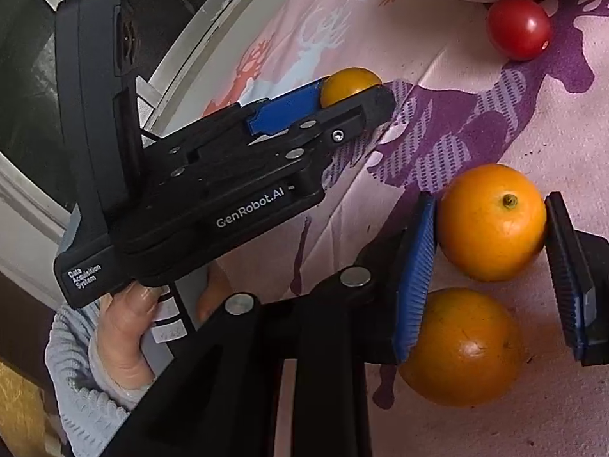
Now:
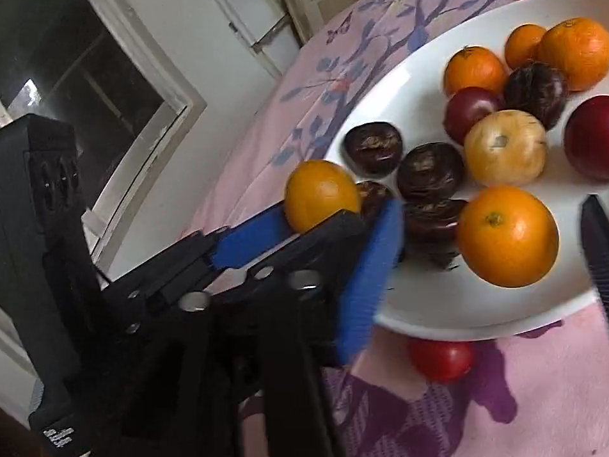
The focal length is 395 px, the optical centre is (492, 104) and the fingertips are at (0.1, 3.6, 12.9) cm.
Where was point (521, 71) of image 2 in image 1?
out of view
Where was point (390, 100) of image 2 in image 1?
out of view
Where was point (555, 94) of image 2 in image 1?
out of view
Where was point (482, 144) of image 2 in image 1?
out of view
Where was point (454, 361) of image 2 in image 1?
[532, 33]
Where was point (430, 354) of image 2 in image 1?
[509, 19]
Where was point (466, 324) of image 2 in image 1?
out of view
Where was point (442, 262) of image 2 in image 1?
out of view
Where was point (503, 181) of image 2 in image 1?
out of view
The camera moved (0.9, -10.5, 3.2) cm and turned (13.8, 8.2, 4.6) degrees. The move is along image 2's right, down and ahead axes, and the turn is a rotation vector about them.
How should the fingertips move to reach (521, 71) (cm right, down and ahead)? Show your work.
In image 1: out of view, so can't triangulate
Depth ≈ 22.8 cm
Right of the camera = (x − centre x) × depth / focal length = (521 − 492) × 22.8 / 395 = 1.7 cm
Down from the camera = (y − centre y) × depth / focal length = (71 − 104) × 22.8 / 395 = -1.9 cm
Offset = (right, down, depth) − fingertips = (1.7, -1.9, 22.8) − (0.1, 3.6, 12.9) = (1.6, -5.5, 9.9) cm
Would the fingertips close on that exact spot? no
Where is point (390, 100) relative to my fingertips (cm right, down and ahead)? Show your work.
In image 1: out of view, so can't triangulate
Depth ≈ 31.3 cm
Right of the camera = (x − centre x) × depth / focal length = (390 − 492) × 31.3 / 395 = -8.1 cm
Down from the camera = (y − centre y) × depth / focal length = (100 − 104) × 31.3 / 395 = -0.3 cm
Offset = (right, down, depth) − fingertips = (-8.1, -0.3, 31.3) − (0.1, 3.6, 12.9) = (-8.2, -3.9, 18.4) cm
Would the fingertips close on that exact spot? no
